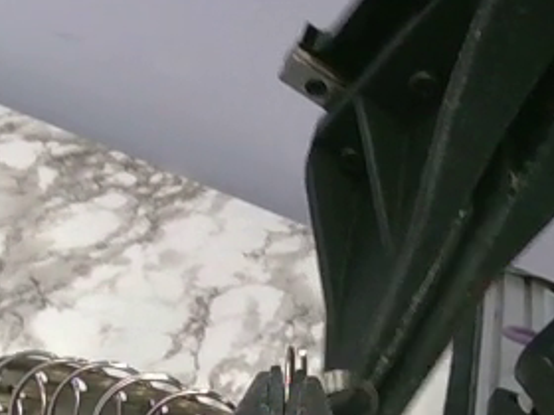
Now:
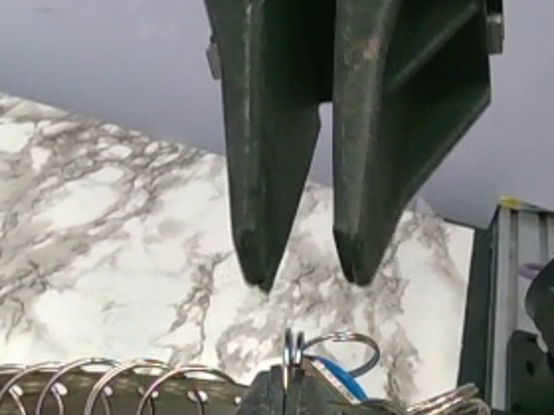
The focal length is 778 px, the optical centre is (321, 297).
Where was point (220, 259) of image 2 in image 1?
[217, 293]
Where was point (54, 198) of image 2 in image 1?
[58, 218]
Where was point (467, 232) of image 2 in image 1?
hidden
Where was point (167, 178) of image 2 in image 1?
[169, 209]
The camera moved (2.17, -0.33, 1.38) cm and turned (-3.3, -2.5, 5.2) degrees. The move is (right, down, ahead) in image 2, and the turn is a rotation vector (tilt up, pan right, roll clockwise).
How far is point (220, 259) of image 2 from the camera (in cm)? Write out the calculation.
Match in image 1: (217, 293)
Lens distortion: small
Corrected for the turn = (217, 293) rotated by (3.3, 2.5, -5.2) degrees = (249, 256)
Parallax in x = 249 - 220 = 29 px
Pixels from centre = 249 - 321 = -72 px
Depth = (focal length * move right - pixels from centre * move ahead) / parallax = (778 * 2.17 - (-72) * 1.38) / 29 = (1688.26 - (-99.36)) / 29 = 1787.62 / 29 = 61.6 cm
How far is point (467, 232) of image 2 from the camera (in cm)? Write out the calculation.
Match in image 1: hidden, so can't triangulate
Estimated depth: about 73.9 cm
